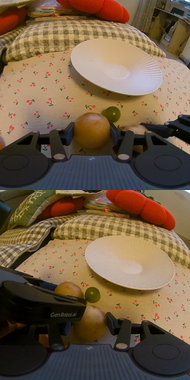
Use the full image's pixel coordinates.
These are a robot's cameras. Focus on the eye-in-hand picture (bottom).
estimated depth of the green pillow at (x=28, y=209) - 33.9 cm
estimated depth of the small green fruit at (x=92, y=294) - 18.7 cm
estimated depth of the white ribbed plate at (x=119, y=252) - 28.3 cm
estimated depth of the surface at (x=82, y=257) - 30.2 cm
